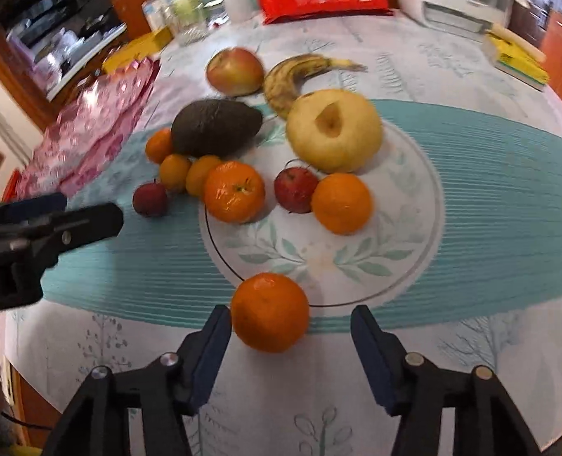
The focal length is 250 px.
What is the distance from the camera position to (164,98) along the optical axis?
314mm

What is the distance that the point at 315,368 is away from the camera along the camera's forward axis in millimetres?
138

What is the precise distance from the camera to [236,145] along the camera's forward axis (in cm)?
21.0

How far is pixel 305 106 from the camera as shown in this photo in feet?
0.543

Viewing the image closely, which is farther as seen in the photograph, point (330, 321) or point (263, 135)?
point (263, 135)

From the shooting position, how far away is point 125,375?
0.064 metres

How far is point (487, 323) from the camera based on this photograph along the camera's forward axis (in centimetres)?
12.6

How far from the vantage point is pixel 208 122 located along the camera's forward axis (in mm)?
193

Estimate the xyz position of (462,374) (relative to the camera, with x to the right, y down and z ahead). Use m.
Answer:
(0.065, 0.052, 0.062)

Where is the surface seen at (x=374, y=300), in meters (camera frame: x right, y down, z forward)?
(0.060, 0.047, 0.151)

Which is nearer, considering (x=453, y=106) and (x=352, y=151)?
(x=352, y=151)

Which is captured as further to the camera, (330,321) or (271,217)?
(271,217)

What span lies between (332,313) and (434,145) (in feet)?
0.602

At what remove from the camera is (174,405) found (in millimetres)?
55

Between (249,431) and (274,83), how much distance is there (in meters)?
0.299

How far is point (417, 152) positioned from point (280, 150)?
125 millimetres

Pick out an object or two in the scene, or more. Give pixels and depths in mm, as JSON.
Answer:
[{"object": "lone orange", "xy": [270, 311], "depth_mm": 125}]

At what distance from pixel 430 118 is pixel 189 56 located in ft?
1.417
